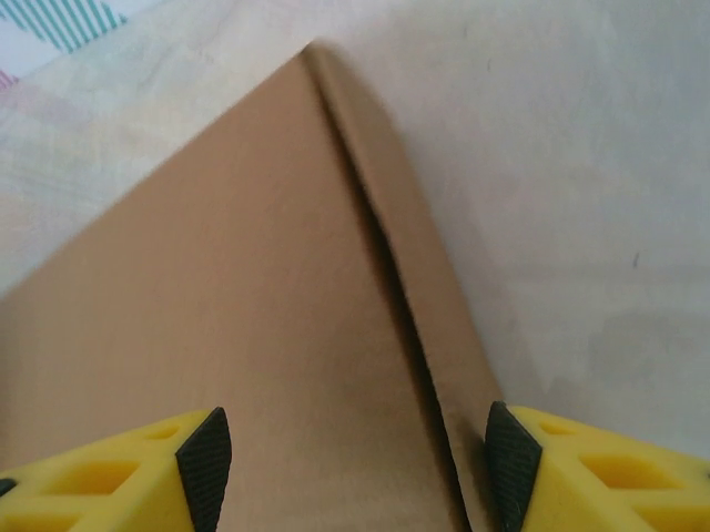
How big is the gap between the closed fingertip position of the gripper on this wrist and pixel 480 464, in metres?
0.03

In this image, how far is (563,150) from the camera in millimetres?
134

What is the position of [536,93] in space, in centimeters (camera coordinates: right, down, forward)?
(6.1, -5.7, 14.1)

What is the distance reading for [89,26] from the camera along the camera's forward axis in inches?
12.08

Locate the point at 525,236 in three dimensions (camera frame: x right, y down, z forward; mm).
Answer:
(55, -10, 136)

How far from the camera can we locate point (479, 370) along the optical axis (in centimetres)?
12.6

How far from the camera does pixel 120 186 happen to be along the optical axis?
0.27m

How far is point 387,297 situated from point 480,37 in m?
0.10

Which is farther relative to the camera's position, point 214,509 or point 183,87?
point 183,87

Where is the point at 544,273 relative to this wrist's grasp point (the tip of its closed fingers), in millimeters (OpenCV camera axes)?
(57, -33, 39)

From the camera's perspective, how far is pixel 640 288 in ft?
0.39

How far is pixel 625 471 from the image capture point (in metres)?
0.07

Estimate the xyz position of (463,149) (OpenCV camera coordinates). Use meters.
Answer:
(0.040, -0.041, 0.152)

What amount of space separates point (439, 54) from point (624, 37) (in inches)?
2.35

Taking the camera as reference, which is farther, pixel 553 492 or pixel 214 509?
pixel 214 509

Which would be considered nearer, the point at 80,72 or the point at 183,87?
the point at 183,87

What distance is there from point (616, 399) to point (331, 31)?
18.1 cm

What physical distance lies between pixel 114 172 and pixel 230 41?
11.4 cm

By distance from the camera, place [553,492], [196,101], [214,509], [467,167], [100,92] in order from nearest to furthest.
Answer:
1. [553,492]
2. [214,509]
3. [467,167]
4. [196,101]
5. [100,92]

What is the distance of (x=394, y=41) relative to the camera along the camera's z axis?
175 millimetres

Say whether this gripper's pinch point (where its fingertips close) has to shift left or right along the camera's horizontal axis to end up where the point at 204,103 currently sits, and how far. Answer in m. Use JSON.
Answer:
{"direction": "left", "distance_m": 0.081}

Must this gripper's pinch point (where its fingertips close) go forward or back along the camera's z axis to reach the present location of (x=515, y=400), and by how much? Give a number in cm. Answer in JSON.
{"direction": "forward", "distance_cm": 3.8}

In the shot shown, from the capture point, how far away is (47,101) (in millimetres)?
352

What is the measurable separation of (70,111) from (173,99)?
0.13 metres

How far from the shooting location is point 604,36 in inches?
5.22

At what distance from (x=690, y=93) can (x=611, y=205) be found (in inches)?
1.39

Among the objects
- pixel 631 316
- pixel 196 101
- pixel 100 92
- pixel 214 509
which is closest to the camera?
pixel 214 509
